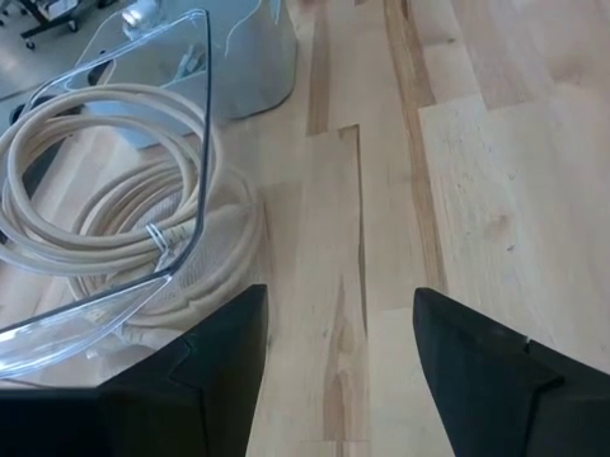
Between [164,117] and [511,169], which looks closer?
[511,169]

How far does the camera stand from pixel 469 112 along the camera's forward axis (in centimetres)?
27.5

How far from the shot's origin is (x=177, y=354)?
6.8 centimetres

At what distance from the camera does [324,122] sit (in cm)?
32.4

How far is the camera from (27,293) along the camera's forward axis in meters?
0.342

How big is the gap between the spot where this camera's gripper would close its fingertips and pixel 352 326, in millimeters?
114

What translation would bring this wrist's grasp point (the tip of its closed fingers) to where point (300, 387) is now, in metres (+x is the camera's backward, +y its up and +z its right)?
(-0.099, -0.061, -0.012)

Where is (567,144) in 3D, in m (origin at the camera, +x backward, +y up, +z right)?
(-0.234, 0.048, 0.150)

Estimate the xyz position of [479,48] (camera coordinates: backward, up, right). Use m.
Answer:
(-0.307, 0.134, 0.130)

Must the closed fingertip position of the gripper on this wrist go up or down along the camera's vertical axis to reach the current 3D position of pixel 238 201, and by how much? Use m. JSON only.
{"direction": "up", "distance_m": 0.038}

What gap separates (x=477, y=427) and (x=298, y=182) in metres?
0.235

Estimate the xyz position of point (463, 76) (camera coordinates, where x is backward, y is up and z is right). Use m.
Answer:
(-0.297, 0.109, 0.114)

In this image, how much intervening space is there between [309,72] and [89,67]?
0.584 feet

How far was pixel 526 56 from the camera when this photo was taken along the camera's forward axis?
0.285 meters

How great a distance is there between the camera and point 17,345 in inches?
6.26

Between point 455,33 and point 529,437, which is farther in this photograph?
point 455,33

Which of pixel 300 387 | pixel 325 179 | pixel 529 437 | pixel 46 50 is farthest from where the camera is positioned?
pixel 46 50

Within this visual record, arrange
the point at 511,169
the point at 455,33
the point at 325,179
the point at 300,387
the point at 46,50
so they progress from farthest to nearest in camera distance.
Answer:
the point at 46,50
the point at 455,33
the point at 325,179
the point at 511,169
the point at 300,387

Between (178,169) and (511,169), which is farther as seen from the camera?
(178,169)

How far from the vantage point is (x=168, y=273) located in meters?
0.146

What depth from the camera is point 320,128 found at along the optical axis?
1.054 feet

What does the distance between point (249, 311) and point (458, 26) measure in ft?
1.094

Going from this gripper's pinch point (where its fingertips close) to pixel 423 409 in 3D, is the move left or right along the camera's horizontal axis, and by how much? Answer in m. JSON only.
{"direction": "right", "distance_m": 0.044}

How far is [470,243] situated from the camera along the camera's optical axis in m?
0.221

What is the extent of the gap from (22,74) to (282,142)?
146.97 inches

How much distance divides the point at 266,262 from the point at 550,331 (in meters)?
0.160

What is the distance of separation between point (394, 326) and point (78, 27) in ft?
12.977
